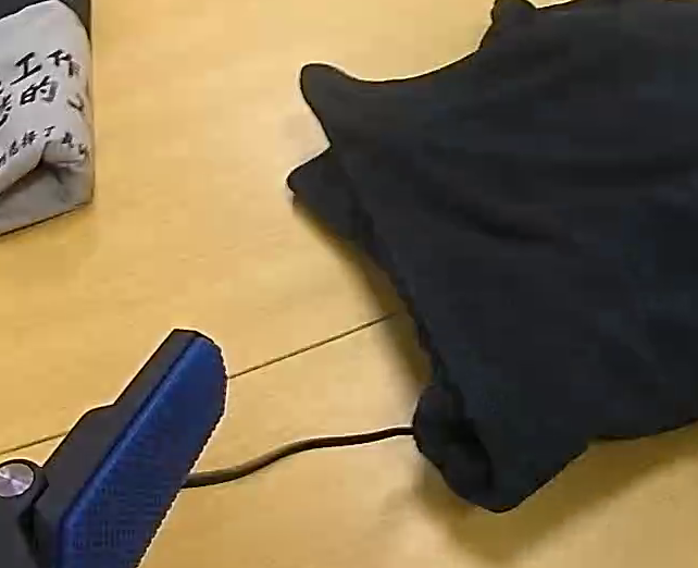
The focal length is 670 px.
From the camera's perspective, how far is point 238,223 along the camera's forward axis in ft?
1.42

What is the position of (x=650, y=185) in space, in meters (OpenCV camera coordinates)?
(0.174, -0.054, 0.360)

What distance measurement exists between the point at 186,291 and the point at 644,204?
274 millimetres

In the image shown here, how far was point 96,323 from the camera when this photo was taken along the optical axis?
15.52 inches

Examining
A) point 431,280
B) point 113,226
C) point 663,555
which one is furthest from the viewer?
point 113,226

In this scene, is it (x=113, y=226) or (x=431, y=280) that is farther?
(x=113, y=226)

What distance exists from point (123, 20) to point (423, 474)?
523 millimetres

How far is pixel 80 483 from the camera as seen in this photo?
0.08 metres

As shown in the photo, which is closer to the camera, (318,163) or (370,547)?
(370,547)

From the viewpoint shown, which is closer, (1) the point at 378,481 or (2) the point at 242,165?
(1) the point at 378,481

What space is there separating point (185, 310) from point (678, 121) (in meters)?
0.33

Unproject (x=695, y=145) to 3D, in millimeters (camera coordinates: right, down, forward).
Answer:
(212, -82, 371)

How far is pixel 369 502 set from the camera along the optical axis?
0.31 m

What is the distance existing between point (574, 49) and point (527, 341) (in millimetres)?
244

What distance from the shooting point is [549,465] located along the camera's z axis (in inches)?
11.70

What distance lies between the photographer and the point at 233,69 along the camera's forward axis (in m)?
0.54

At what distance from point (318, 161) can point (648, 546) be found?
1.007 ft

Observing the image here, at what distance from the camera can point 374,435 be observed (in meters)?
0.33

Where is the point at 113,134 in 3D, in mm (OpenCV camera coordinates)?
(-189, -108, 502)

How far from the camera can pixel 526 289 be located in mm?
344

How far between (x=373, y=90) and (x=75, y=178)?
222mm

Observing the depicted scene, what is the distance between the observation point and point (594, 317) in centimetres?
33.7

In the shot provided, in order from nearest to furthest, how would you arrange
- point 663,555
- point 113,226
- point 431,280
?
point 663,555 → point 431,280 → point 113,226
